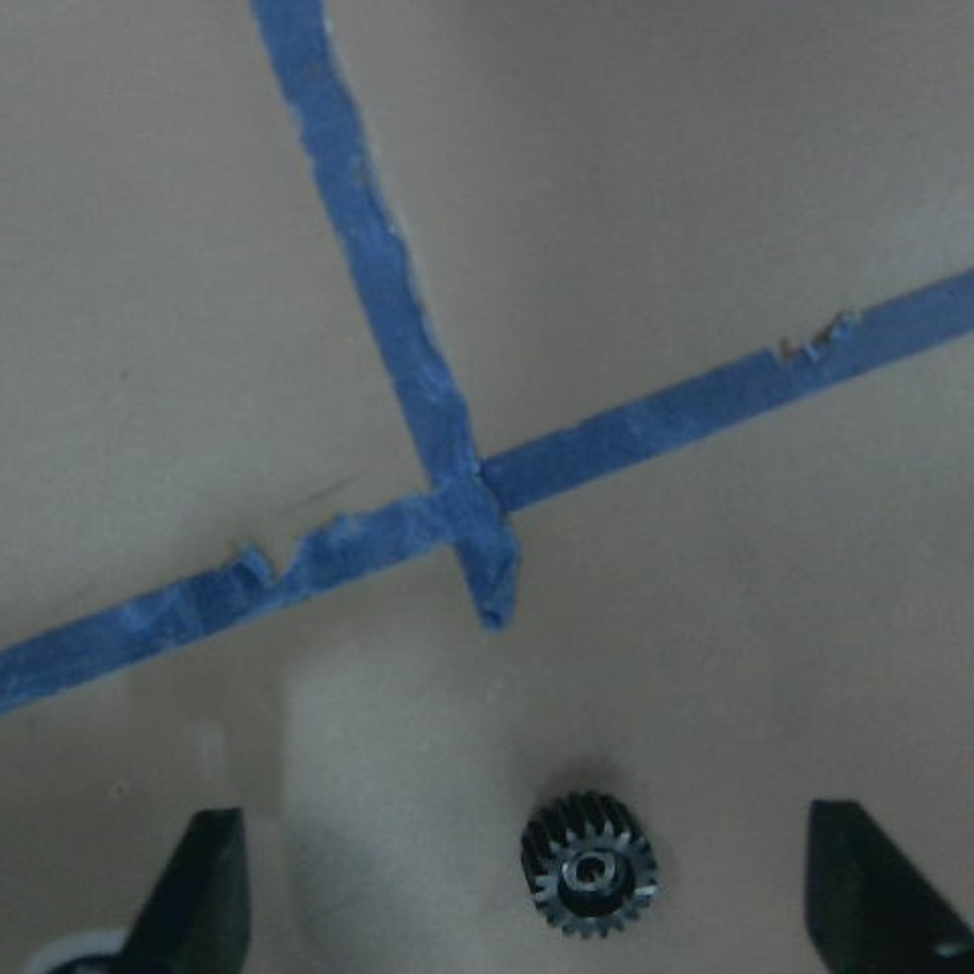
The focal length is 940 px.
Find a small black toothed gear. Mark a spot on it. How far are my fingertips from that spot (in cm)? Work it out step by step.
Where the fingertips would meet: at (520, 828), depth ≈ 16.0 cm
Small black toothed gear: at (589, 857), depth ≈ 16.2 cm
Forward = object depth − fingertip depth = 16.2 − 16.0 = 0.2 cm
Right of the fingertips ≈ 1.2 cm
Down from the fingertips ≈ 0.6 cm
Total distance = √(forward² + right² + down²) = √(0.2² + 1.2² + 0.6²) = 1.4 cm
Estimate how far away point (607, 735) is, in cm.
16.4
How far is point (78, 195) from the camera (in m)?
0.136
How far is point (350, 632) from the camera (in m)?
0.155
